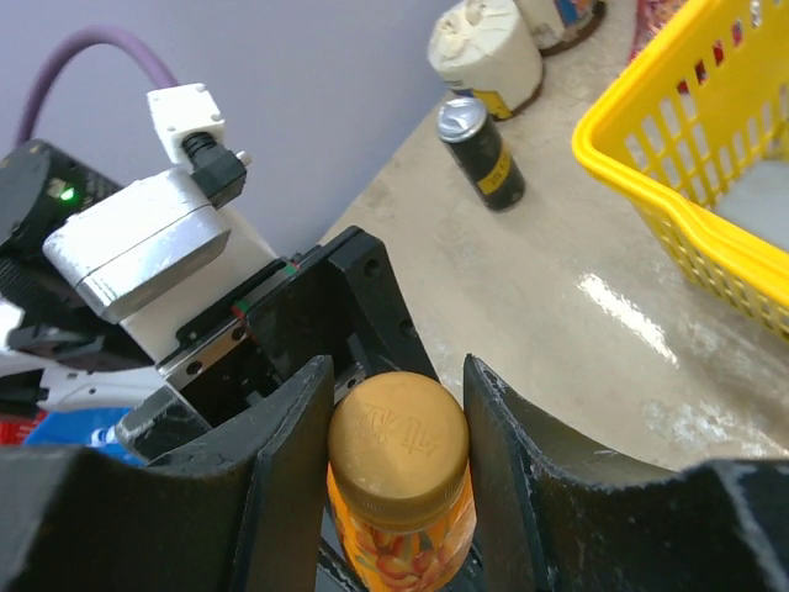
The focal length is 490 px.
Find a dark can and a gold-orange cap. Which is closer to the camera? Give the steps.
Dark can: at (470, 135), depth ≈ 48.5 cm
Gold-orange cap: at (398, 432), depth ≈ 12.2 cm
Compare the depths: 12.2 < 48.5
Answer: gold-orange cap
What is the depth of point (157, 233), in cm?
13.1
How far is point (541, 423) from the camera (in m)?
0.089
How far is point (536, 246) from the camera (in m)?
0.564
